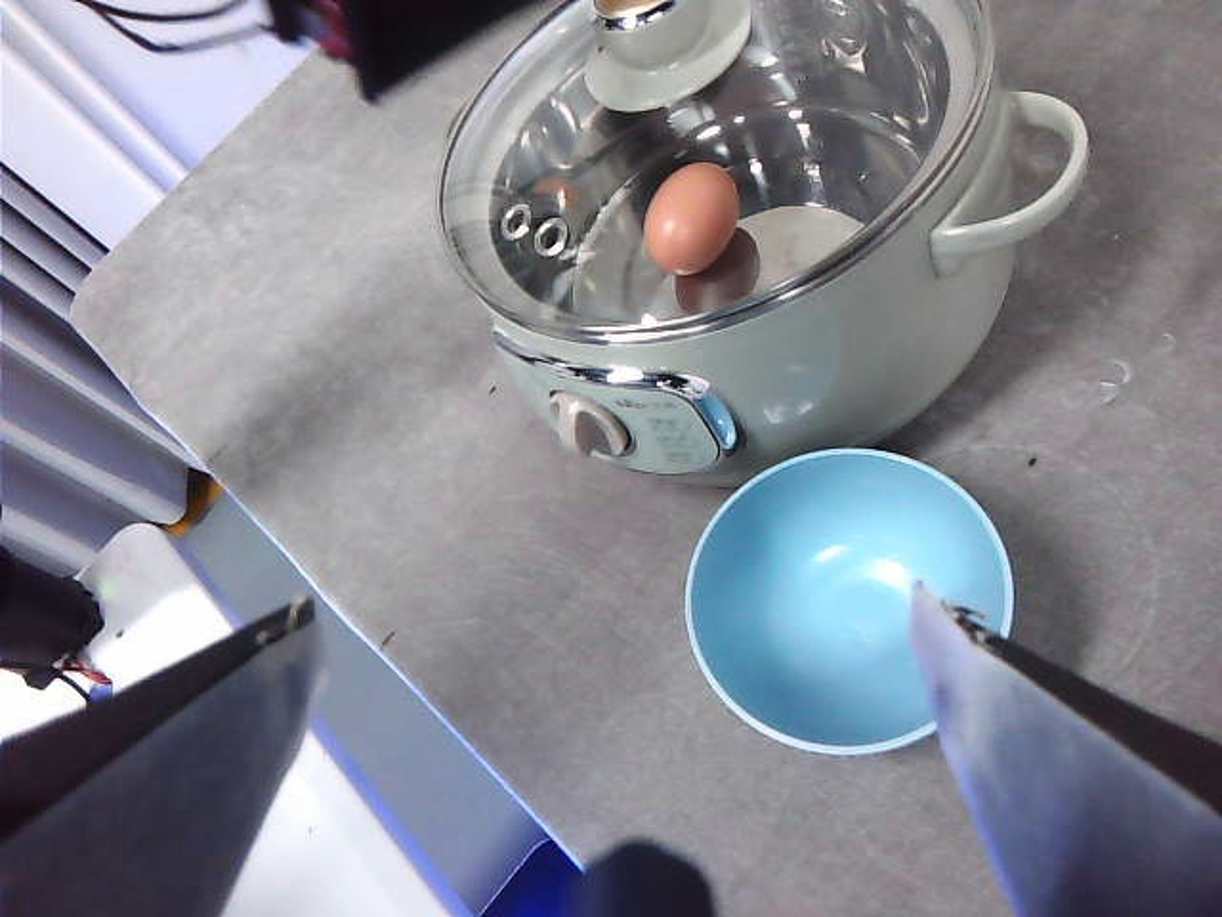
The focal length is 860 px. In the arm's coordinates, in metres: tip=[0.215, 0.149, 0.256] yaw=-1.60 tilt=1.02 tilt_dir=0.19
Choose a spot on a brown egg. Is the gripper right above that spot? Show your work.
Brown egg: pixel (694, 209)
Going straight down, the gripper lands at: (830, 882)
Gap right in the image: about -0.017 m
Gap up in the image: about 0.273 m
Image right, in the arm's axes = (cos(yaw), sin(yaw)) = (cos(-1.60), sin(-1.60)) = (-0.029, -1.000)
Image up, in the arm's axes = (-sin(yaw), cos(yaw)) = (1.000, -0.029)
Move = gap right * image right + gap up * image up = -0.017 * (-0.029, -1.000) + 0.273 * (1.000, -0.029) = (0.273, 0.009) m
Goal = tip + move = (0.215, 0.149) + (0.273, 0.009) = (0.488, 0.158) m
Length of the move = sqrt(0.273^2 + 0.009^2) = 0.273 m
Lined up (within 0.02 m)? 0.273 >= 0.02, so no
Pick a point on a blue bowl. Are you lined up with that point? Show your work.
Blue bowl: pixel (808, 562)
Going straight down, the gripper lands at: (830, 882)
Gap right in the image: about 0.008 m (measured parallel to the ground, though from here the point appears left of the landing spot)
Gap up in the image: about 0.121 m
Image right, in the arm's axes = (cos(yaw), sin(yaw)) = (cos(-1.60), sin(-1.60)) = (-0.029, -1.000)
Image up, in the arm's axes = (-sin(yaw), cos(yaw)) = (1.000, -0.029)
Move = gap right * image right + gap up * image up = 0.008 * (-0.029, -1.000) + 0.121 * (1.000, -0.029) = (0.121, -0.012) m
Goal = tip + move = (0.215, 0.149) + (0.121, -0.012) = (0.336, 0.137) m
Length of the move = sqrt(0.121^2 + (-0.012)^2) = 0.122 m
Lined up (within 0.02 m)? 0.122 >= 0.02, so no
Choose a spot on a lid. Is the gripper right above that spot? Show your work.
Lid: pixel (842, 106)
Going straight down, the gripper lands at: (830, 882)
Gap right in the image: about 0.058 m
Gap up in the image: about 0.324 m
Image right, in the arm's axes = (cos(yaw), sin(yaw)) = (cos(-1.60), sin(-1.60)) = (-0.029, -1.000)
Image up, in the arm's axes = (-sin(yaw), cos(yaw)) = (1.000, -0.029)
Move = gap right * image right + gap up * image up = 0.058 * (-0.029, -1.000) + 0.324 * (1.000, -0.029) = (0.322, -0.067) m
Goal = tip + move = (0.215, 0.149) + (0.322, -0.067) = (0.537, 0.082) m
Length of the move = sqrt(0.322^2 + (-0.067)^2) = 0.329 m
Lined up (within 0.02 m)? 0.329 >= 0.02, so no
